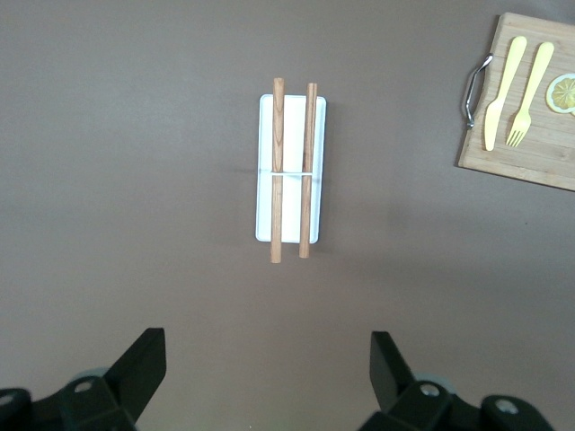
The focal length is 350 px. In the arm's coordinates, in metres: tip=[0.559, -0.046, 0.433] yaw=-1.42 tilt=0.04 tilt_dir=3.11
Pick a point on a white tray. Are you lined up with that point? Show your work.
White tray: at (294, 103)
Where the gripper would land: (286, 225)
Gap right in the image ≈ 0.017 m
Gap up in the image ≈ 0.189 m
Image right, in the arm's axes = (cos(yaw), sin(yaw)) = (cos(-1.42), sin(-1.42)) = (0.150, -0.989)
Image up, in the arm's axes = (-sin(yaw), cos(yaw)) = (0.989, 0.150)
Move = gap right × image right + gap up × image up = 0.017 × (0.150, -0.989) + 0.189 × (0.989, 0.150) = (0.189, 0.012) m
Target = tip + move = (0.559, -0.046) + (0.189, 0.012) = (0.748, -0.034) m
Length of the move = √(0.189² + 0.012²) = 0.189 m
Lined up (within 0.02 m)? 0.189 ≥ 0.02, so no
